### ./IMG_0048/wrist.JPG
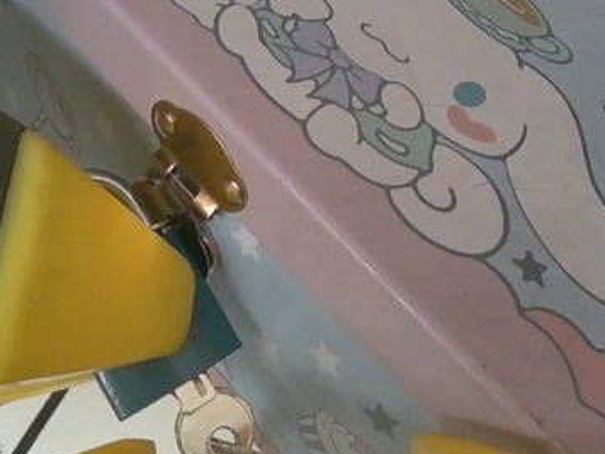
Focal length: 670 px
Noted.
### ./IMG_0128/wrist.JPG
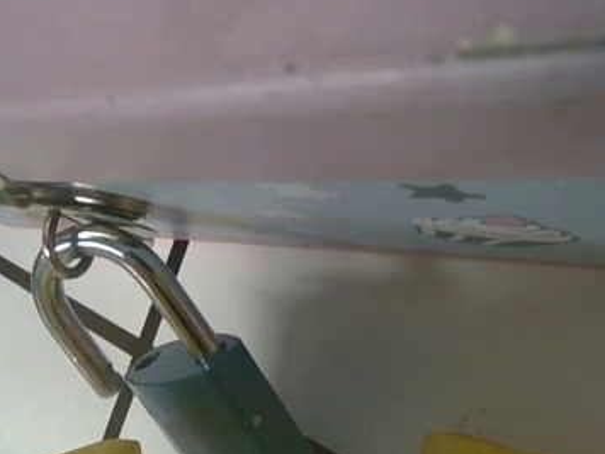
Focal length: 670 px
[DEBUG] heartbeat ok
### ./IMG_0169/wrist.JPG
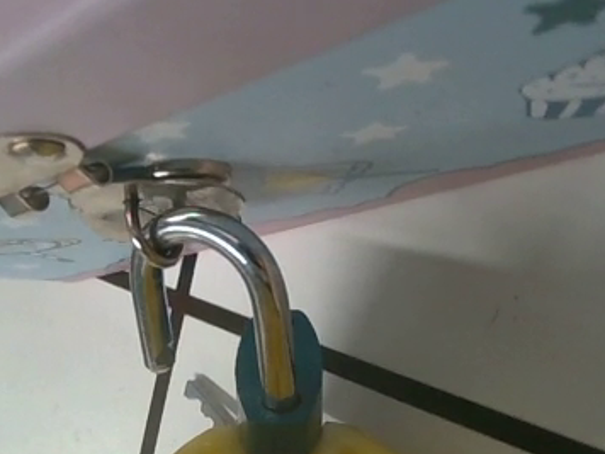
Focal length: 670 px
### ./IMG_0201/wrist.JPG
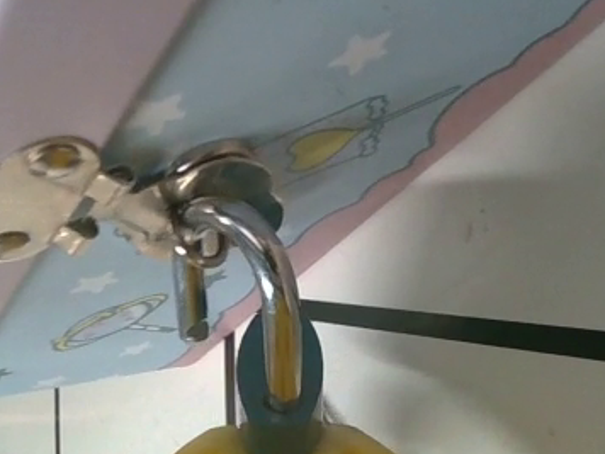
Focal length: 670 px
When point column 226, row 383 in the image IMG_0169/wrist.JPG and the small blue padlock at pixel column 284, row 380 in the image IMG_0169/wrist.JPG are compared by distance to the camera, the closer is the small blue padlock at pixel column 284, row 380 in the image IMG_0169/wrist.JPG.
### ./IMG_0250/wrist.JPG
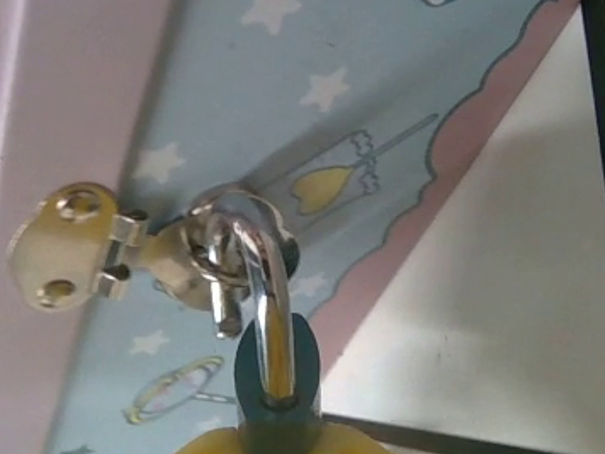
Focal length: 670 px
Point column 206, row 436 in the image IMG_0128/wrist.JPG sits 8.8 centimeters from the camera.
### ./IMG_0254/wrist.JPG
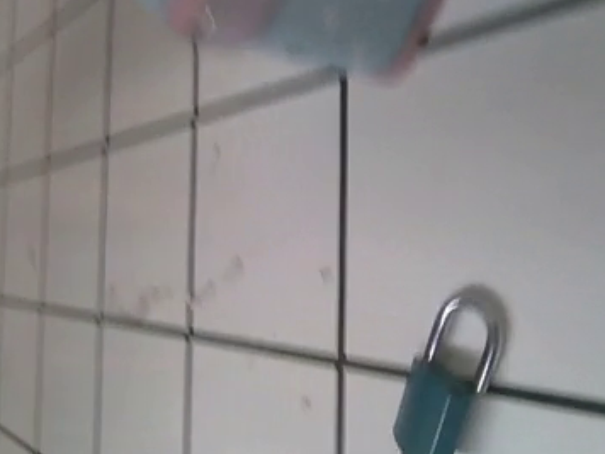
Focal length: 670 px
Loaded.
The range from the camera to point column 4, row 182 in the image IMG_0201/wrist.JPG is 6.7 centimeters.
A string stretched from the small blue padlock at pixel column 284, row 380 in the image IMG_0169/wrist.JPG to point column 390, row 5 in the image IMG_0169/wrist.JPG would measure 5.0 centimeters.
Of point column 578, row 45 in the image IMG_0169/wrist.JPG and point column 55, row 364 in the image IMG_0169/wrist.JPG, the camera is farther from point column 55, row 364 in the image IMG_0169/wrist.JPG.
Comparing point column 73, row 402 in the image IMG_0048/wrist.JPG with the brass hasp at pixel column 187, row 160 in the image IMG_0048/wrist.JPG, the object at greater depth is point column 73, row 402 in the image IMG_0048/wrist.JPG.
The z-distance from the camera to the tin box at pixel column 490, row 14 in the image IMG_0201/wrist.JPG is 7.8 centimeters.
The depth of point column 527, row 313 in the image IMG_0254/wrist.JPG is 17.7 centimeters.
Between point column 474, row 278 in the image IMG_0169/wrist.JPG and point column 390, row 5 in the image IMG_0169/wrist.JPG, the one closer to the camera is point column 390, row 5 in the image IMG_0169/wrist.JPG.
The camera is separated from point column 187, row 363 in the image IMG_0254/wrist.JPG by 30.4 centimeters.
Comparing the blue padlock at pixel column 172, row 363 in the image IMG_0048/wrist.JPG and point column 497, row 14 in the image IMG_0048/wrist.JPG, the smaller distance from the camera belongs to the blue padlock at pixel column 172, row 363 in the image IMG_0048/wrist.JPG.
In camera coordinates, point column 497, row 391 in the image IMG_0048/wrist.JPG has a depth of 9.1 centimeters.
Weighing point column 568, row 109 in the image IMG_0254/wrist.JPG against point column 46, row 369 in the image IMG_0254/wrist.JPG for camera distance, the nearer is point column 568, row 109 in the image IMG_0254/wrist.JPG.
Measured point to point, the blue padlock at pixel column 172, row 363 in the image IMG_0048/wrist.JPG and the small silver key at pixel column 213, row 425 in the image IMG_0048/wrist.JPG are 1.4 centimeters apart.
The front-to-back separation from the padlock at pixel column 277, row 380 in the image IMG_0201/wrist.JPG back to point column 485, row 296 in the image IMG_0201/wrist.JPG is 2.0 centimeters.
